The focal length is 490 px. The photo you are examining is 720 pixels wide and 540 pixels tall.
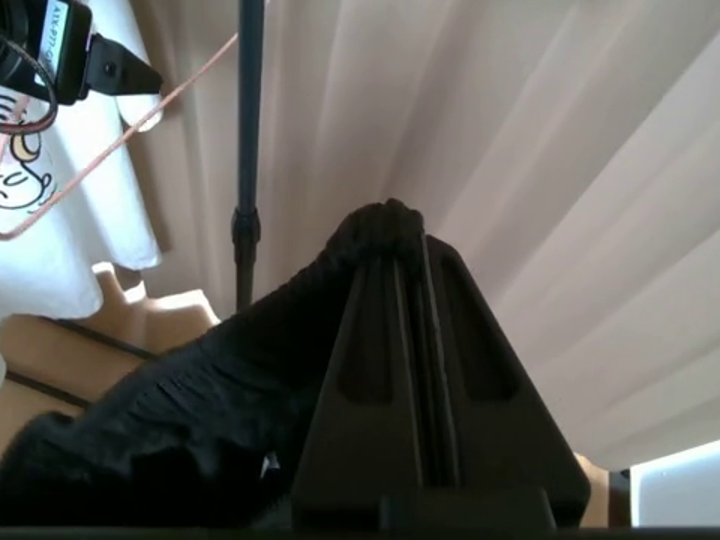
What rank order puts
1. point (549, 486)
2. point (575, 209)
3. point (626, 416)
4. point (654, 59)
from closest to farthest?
point (549, 486) → point (654, 59) → point (575, 209) → point (626, 416)

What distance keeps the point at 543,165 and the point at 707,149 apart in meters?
0.201

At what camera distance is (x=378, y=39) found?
2.088 feet

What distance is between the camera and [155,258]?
1057 millimetres

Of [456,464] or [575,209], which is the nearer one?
[456,464]

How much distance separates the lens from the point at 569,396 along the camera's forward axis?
3.868ft

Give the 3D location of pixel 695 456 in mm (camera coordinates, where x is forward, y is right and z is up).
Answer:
(1147, 801, -446)

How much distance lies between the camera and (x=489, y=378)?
91mm

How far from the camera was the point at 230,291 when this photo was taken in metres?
1.229

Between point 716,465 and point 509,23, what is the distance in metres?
1.085

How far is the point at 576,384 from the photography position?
3.691 ft

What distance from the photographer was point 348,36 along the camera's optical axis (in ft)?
2.016

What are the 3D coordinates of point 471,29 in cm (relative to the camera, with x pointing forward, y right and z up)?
(60.5, 13.8, 29.7)

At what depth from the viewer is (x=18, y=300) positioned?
0.913m

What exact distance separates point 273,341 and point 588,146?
0.635 meters

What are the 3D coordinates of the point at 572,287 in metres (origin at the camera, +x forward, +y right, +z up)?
(0.871, 0.380, -0.031)

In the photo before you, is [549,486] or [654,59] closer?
[549,486]

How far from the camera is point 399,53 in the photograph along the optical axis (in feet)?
2.203

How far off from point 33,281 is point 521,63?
0.852m

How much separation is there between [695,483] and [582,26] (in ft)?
3.584

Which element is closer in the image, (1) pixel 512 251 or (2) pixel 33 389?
(1) pixel 512 251

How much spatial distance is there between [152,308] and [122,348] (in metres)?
0.141

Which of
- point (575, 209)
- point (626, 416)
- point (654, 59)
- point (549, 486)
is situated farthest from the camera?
point (626, 416)
